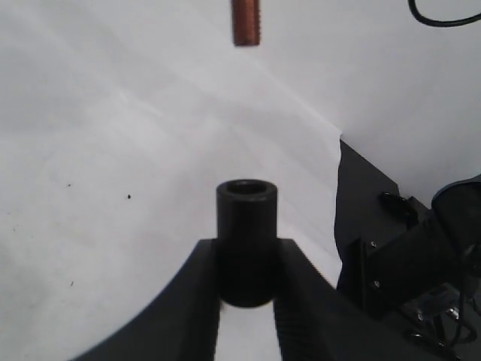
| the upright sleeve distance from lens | 10.5 cm |
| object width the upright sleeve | 1.8 cm |
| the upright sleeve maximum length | 3.8 cm |
